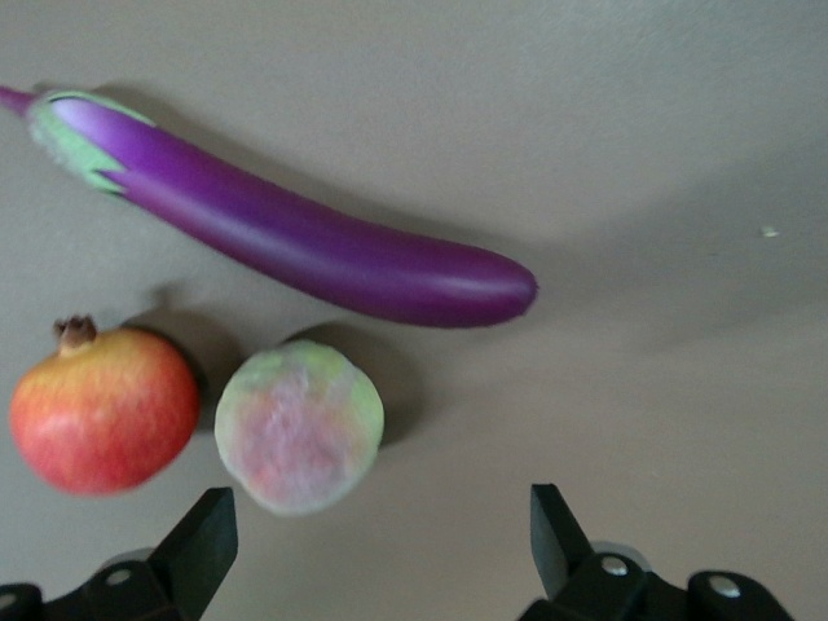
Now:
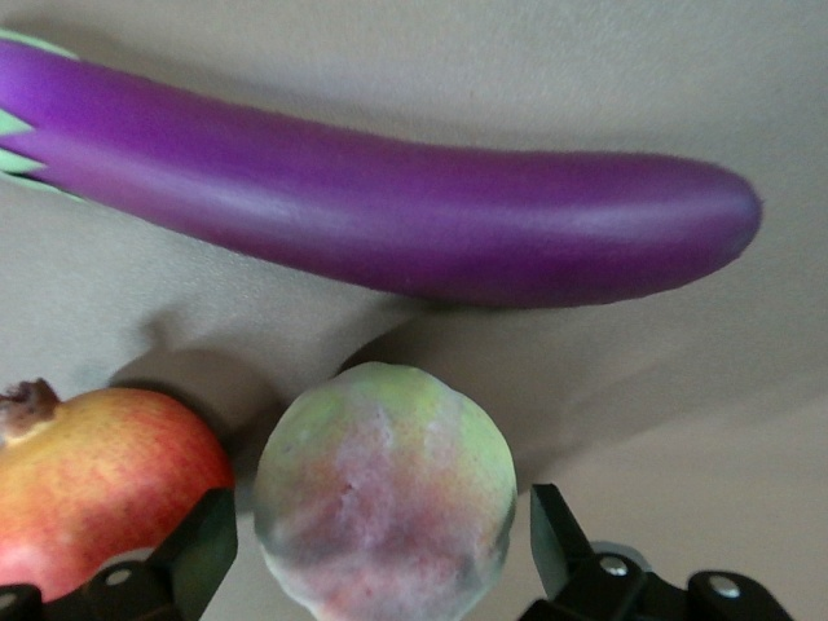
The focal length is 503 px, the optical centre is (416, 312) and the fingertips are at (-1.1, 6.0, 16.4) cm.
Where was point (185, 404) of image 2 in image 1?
[176, 347]
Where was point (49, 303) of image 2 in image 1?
[91, 266]
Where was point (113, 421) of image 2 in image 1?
[133, 351]
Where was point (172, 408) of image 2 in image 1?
[169, 349]
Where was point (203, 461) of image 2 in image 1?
[185, 386]
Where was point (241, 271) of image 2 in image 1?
[229, 266]
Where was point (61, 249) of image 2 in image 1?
[109, 231]
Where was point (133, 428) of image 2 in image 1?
[145, 358]
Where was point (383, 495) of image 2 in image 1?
[296, 417]
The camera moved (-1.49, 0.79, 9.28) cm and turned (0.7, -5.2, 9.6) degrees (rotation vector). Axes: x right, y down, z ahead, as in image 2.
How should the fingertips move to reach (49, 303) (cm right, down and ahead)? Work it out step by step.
Match in image 1: (91, 266)
Lens distortion: small
Corrected for the turn = (91, 266) rotated by (-0.7, 5.2, -9.6) degrees = (150, 323)
Shift in x = 150 - 49 = 101 px
Pixels from centre = 150 - 416 = -266 px
Depth = (focal length * move right - pixels from centre * move ahead) / shift = (503 * (-1.49) - (-266) * 9.28) / 101 = (-749.47 - (-2468.48)) / 101 = 1719.01 / 101 = 17.0 cm
Right of the camera ~ -12.6 cm
Down from the camera ~ -0.3 cm
Offset = (right, down, depth) - fingertips = (-12.6, -0.3, 17.0) - (-1.1, 6.0, 16.4) = (-11.5, -6.3, 0.6) cm
If I closed now, would that point be between the fingertips? no
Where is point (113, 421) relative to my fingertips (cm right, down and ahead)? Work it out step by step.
Match in image 1: (133, 351)
Lens distortion: small
Corrected for the turn = (133, 351) rotated by (-0.7, 5.2, -9.6) degrees = (200, 396)
Shift in x = 200 - 113 = 87 px
Pixels from centre = 200 - 416 = -216 px
Depth = (focal length * move right - pixels from centre * move ahead) / shift = (503 * (-1.49) - (-216) * 9.28) / 87 = (-749.47 - (-2004.48)) / 87 = 1255.01 / 87 = 14.4 cm
Right of the camera = (x - centre x) * depth / focal length = (113 - 416) * 14.4 / 503 = -8.7 cm
Down from the camera = (y - centre y) * depth / focal length = (421 - 312) * 14.4 / 503 = 3.1 cm
Offset = (right, down, depth) - fingertips = (-8.7, 3.1, 14.4) - (-1.1, 6.0, 16.4) = (-7.6, -2.9, -2.0) cm
If I closed now, would that point be between the fingertips? no
